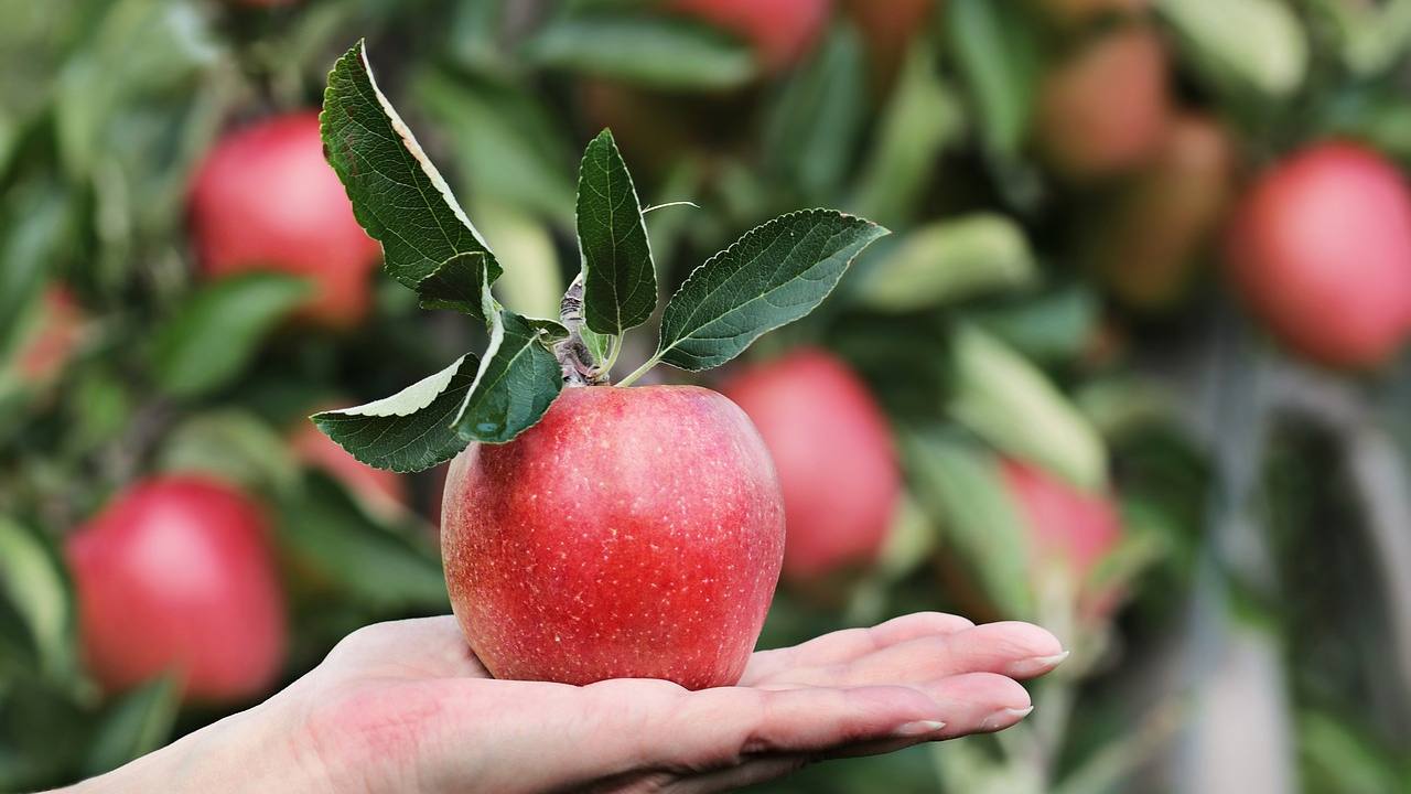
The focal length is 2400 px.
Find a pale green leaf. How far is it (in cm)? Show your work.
Location: (760, 286)
Edges: (655, 356), (861, 217)
Span in pixels = sqrt((861 - 655)^2 + (356 - 217)^2) = 249 px
Actual span ≈ 5.4 cm
Depth = focal length * actual span / span in pixels = 2400 * 5.4 / 249 = 52.0 cm
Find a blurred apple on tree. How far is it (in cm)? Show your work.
Location: (822, 460)
Edges: (792, 355), (857, 567)
Span in pixels = sqrt((857 - 792)^2 + (567 - 355)^2) = 222 px
Actual span ≈ 8.0 cm
Depth = focal length * actual span / span in pixels = 2400 * 8.0 / 222 = 86.5 cm
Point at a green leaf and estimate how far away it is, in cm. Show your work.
Location: (391, 176)
Edges: (332, 72), (489, 281)
Span in pixels = sqrt((489 - 332)^2 + (281 - 72)^2) = 261 px
Actual span ≈ 5.6 cm
Depth = focal length * actual span / span in pixels = 2400 * 5.6 / 261 = 51.5 cm
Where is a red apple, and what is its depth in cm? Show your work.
Location: (617, 538)
Edges: (448, 578), (781, 502)
Span in pixels = sqrt((781 - 448)^2 + (578 - 502)^2) = 342 px
Actual span ≈ 7.6 cm
Depth = focal length * actual span / span in pixels = 2400 * 7.6 / 342 = 53.3 cm
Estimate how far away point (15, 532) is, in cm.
78.9
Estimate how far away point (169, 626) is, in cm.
81.9
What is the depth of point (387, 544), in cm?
81.7
